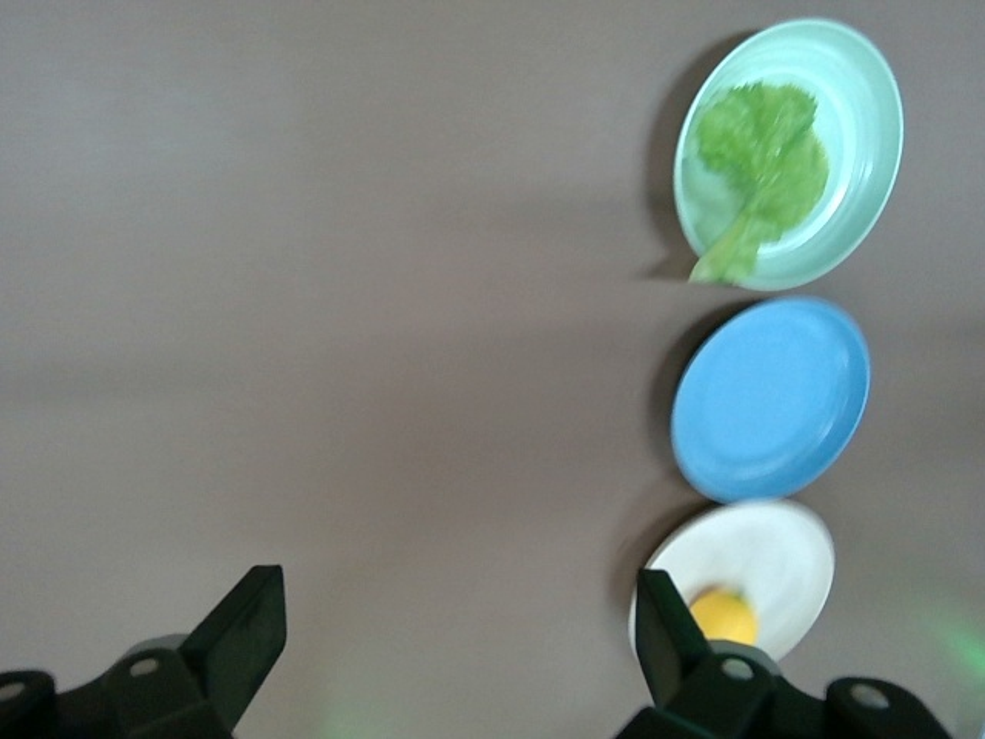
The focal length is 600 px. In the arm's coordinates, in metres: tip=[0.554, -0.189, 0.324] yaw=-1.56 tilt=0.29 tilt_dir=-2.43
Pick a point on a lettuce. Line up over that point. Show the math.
Lettuce: pixel (757, 139)
Where the gripper would land: (403, 331)
Offset right in the picture ≈ 0.281 m
Offset up in the picture ≈ 0.140 m
Picture right, in the arm's axes = (cos(yaw), sin(yaw)) = (cos(-1.56), sin(-1.56)) = (0.011, -1.000)
Picture up, in the arm's axes = (-sin(yaw), cos(yaw)) = (1.000, 0.011)
Move = offset right · picture right + offset up · picture up = 0.281 · (0.011, -1.000) + 0.140 · (1.000, 0.011) = (0.143, -0.279) m
New position = tip + move = (0.554, -0.189) + (0.143, -0.279) = (0.697, -0.468) m
Distance to move = √(0.143² + (-0.279)²) = 0.314 m
Lined up to begin with (within 0.02 m)? 0.314 ≥ 0.02, so no
